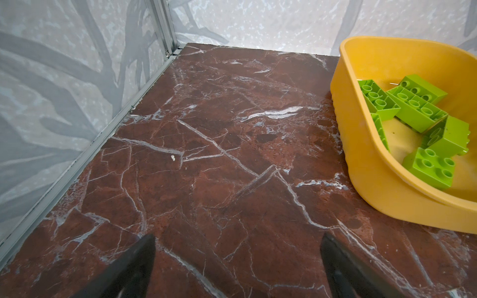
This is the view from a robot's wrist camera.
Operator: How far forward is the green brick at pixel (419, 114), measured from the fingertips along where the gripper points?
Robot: 0.141 metres
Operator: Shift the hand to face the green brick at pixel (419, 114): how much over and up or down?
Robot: 0.231 metres right, 0.029 metres up
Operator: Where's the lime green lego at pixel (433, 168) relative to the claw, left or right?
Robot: Right
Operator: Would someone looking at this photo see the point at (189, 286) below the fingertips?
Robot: Yes
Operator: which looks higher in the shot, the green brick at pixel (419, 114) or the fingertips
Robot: The green brick at pixel (419, 114)
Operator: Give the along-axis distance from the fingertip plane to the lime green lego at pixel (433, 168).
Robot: 0.079 metres
